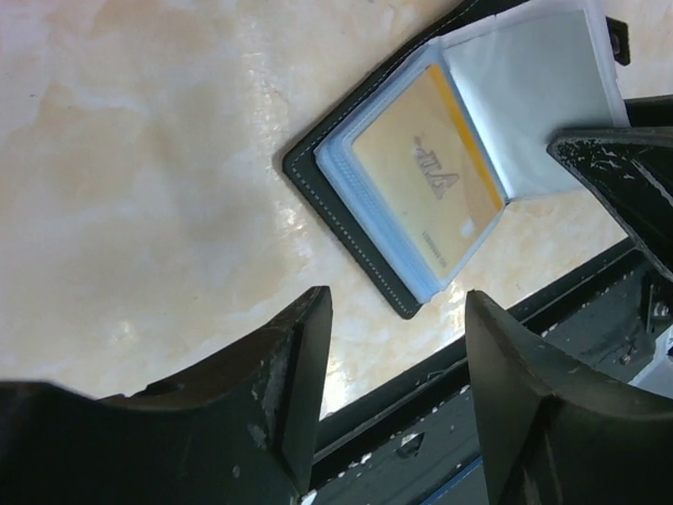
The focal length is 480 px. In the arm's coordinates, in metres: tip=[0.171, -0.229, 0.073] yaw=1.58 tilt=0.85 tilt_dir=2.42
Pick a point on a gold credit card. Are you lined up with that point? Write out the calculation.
Gold credit card: at (417, 153)
Where the gripper would land, going straight down: (304, 255)
Offset right in the picture ~ 0.048 m
Offset up in the picture ~ 0.040 m
Picture right, in the arm's axes = (cos(yaw), sin(yaw)) = (cos(1.58), sin(1.58)) = (-0.009, 1.000)
Picture up, in the arm's axes = (-sin(yaw), cos(yaw)) = (-1.000, -0.009)
Move = offset right * picture right + offset up * picture up = 0.048 * (-0.009, 1.000) + 0.040 * (-1.000, -0.009) = (-0.040, 0.048) m
Goal = tip + move = (0.171, -0.229) + (-0.040, 0.048) = (0.131, -0.181) m
Distance to move = sqrt((-0.040)**2 + 0.048**2) = 0.062 m
Lined up (within 0.02 m)? 0.062 >= 0.02, so no
